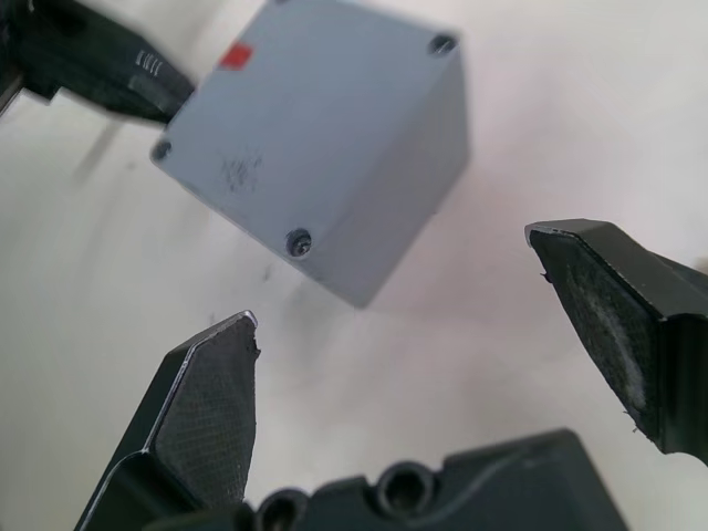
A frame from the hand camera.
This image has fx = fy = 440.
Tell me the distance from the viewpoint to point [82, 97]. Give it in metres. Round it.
0.17 m.
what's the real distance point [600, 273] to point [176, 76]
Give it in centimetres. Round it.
16 cm.
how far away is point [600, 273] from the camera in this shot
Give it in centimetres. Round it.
7 cm.
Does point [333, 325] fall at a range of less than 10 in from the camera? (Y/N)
Y.
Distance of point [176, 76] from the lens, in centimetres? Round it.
16 cm.
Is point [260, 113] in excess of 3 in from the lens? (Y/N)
Y.
